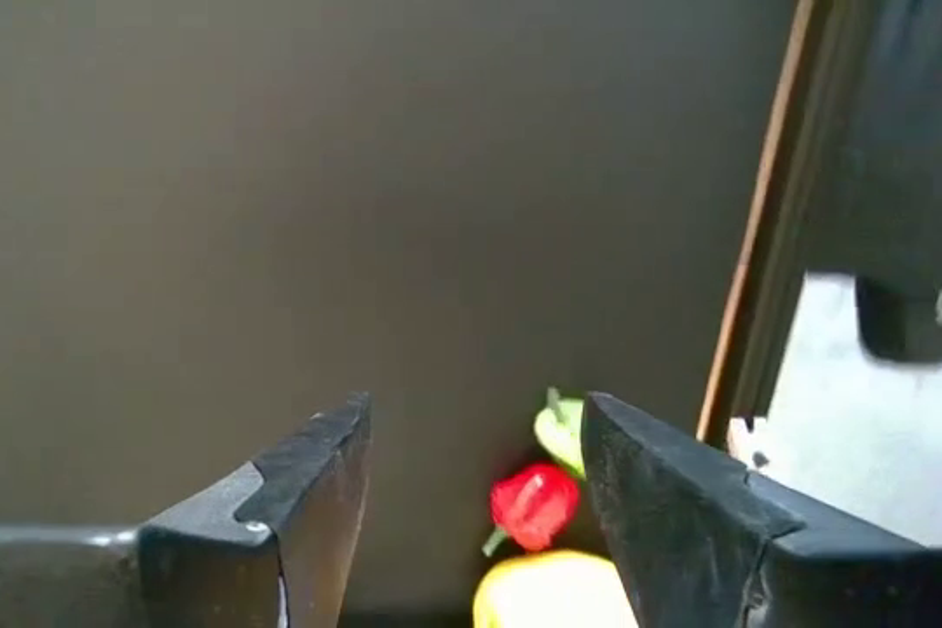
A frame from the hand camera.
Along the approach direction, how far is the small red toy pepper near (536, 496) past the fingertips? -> 0.103 meters
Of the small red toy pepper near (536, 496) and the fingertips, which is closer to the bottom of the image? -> The small red toy pepper near (536, 496)
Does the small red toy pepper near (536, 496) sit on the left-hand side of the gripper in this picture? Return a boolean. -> False
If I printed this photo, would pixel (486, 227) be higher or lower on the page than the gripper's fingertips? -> Higher
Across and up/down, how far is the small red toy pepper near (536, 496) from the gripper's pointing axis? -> Right: 0.044 meters, then down: 0.096 meters
